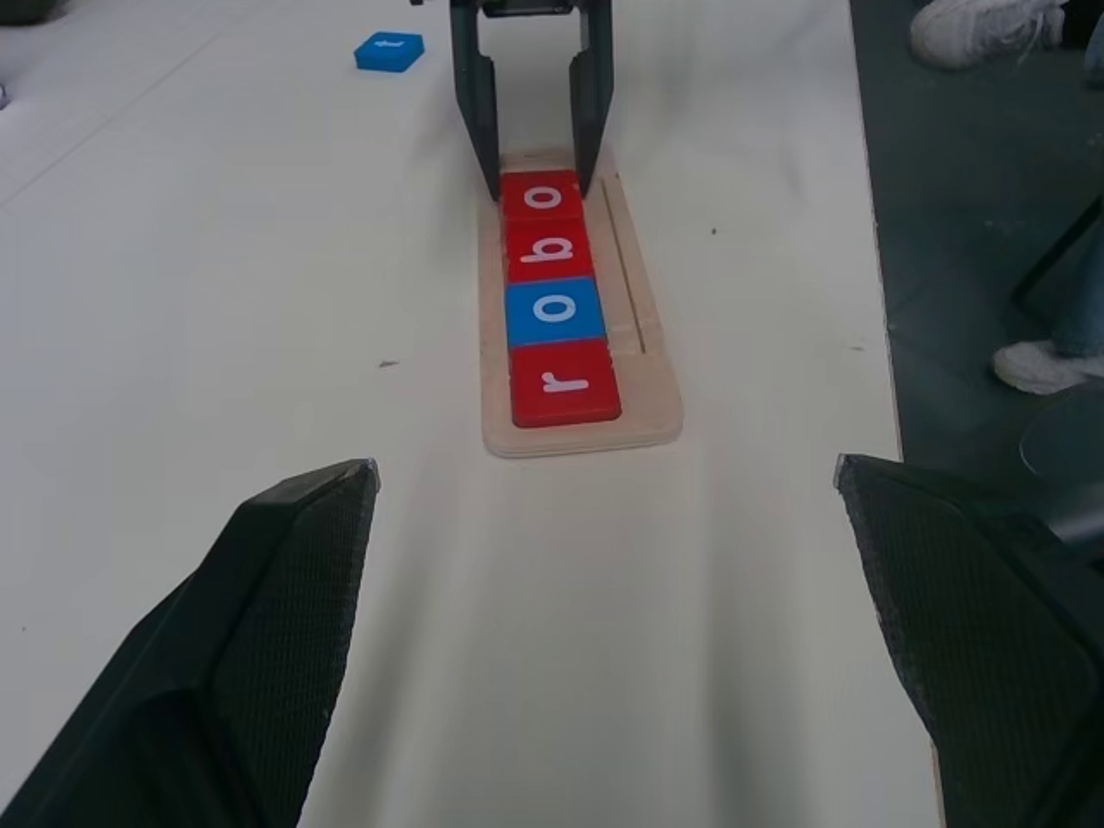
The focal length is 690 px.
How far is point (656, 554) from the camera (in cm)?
17.8
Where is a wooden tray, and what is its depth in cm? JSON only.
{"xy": [647, 328], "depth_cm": 22.9}
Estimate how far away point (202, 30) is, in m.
0.43
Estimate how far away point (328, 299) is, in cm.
25.1
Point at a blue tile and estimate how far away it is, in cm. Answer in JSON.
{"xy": [387, 49], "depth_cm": 37.2}
